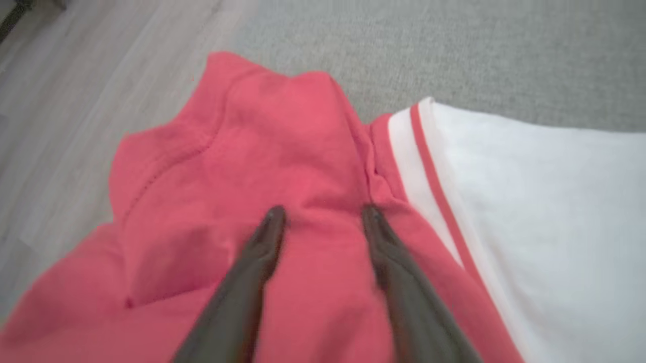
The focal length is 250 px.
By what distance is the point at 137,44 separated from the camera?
0.759 m

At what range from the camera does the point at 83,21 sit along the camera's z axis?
87.0 cm

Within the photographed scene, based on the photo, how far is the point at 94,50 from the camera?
2.625ft

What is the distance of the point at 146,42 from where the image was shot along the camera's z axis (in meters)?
0.759

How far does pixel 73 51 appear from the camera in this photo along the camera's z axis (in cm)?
82.7

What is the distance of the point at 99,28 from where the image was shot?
832 millimetres

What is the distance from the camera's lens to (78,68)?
2.595 feet
